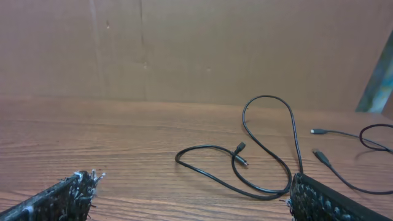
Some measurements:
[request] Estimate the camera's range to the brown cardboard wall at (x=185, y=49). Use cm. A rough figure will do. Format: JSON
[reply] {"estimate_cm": 58}
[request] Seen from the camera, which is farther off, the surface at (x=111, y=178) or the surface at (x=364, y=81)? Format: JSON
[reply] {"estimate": "surface at (x=364, y=81)"}
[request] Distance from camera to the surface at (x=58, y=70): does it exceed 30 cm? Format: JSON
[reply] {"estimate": true}
